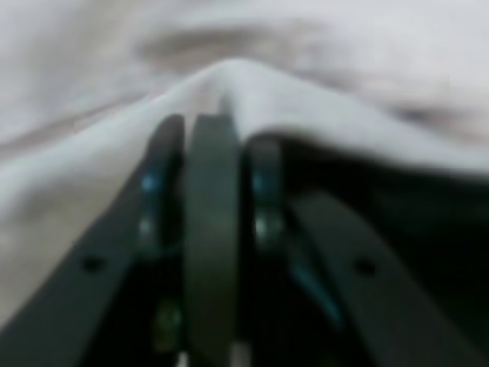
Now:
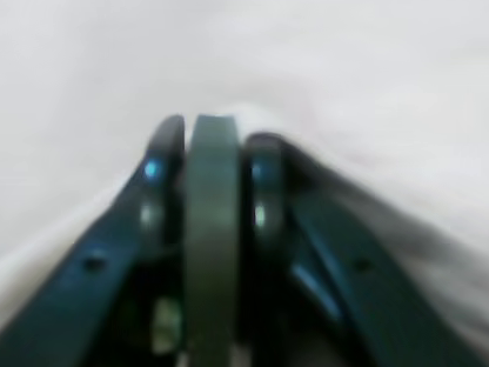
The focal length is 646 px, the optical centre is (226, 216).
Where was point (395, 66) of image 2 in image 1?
out of view
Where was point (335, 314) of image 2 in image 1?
on the gripper
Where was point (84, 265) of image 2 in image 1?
on the gripper
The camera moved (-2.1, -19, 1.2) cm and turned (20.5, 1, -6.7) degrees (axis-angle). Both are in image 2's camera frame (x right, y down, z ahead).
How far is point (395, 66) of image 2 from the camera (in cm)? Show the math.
In image 1: out of view, so can't triangulate
Depth by eye ≈ 19.1 cm
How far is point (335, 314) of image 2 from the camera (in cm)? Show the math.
In image 1: it moves with the camera, so can't triangulate
Depth by eye ≈ 7.9 cm
